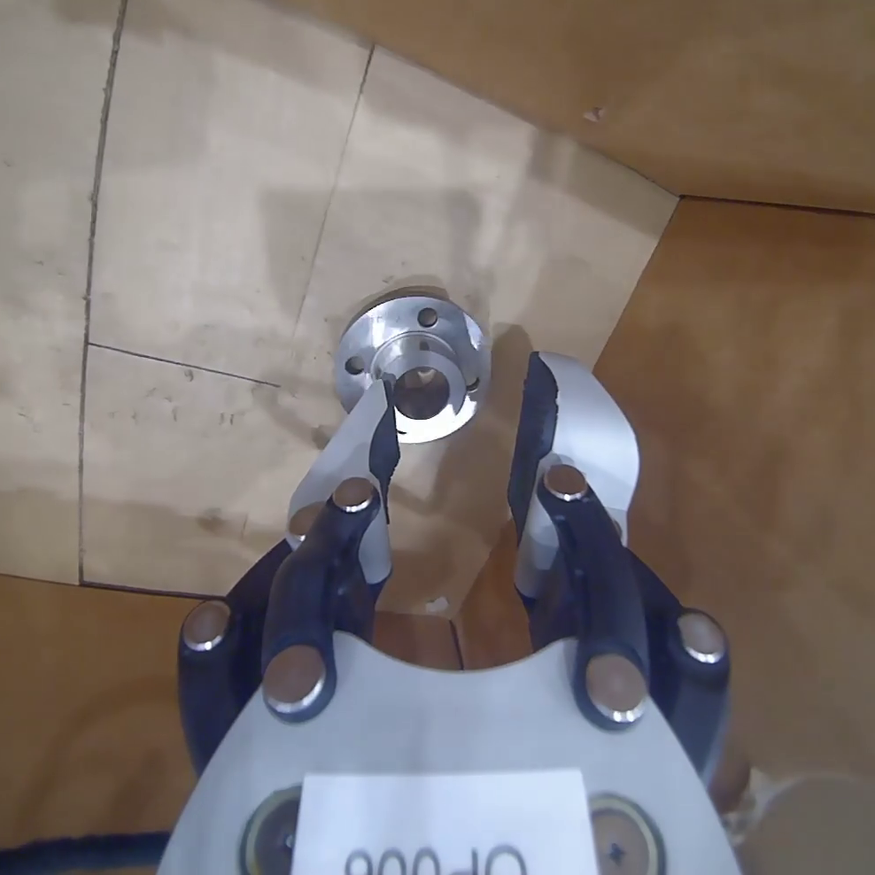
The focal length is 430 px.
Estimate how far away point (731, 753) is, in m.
0.094
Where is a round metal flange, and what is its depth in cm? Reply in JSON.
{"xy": [415, 340], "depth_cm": 14.5}
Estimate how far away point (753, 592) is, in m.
0.100
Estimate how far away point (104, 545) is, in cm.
16.5
